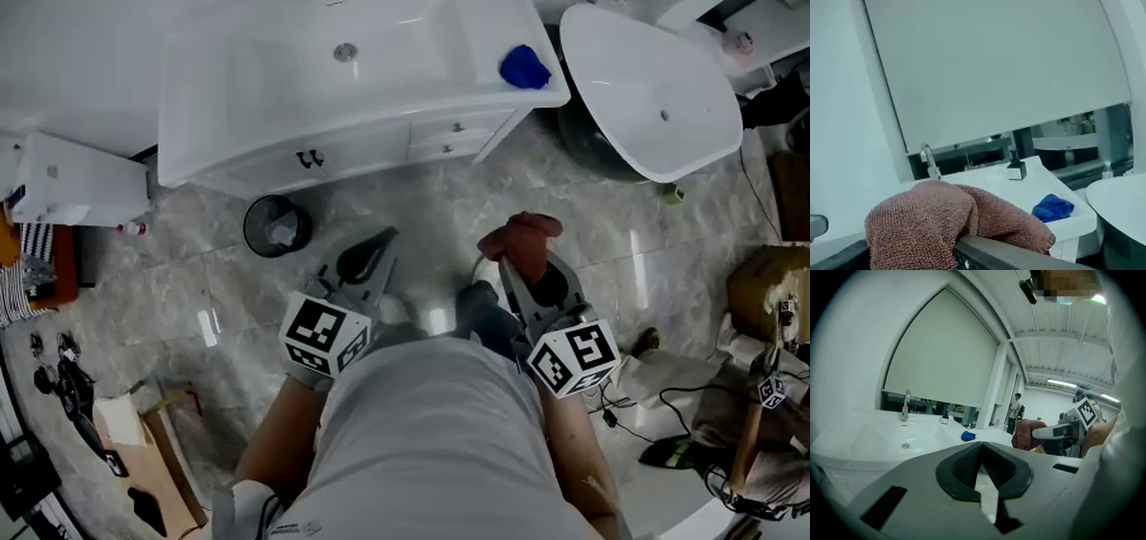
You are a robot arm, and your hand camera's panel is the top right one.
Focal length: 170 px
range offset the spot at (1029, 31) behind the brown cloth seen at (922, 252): 90.0 cm.
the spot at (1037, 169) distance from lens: 83.0 cm.
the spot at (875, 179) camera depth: 91.0 cm.
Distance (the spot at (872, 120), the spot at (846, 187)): 53.7 cm.
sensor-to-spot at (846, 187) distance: 91.6 cm.
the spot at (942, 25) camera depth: 96.2 cm.
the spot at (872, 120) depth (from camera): 87.1 cm.
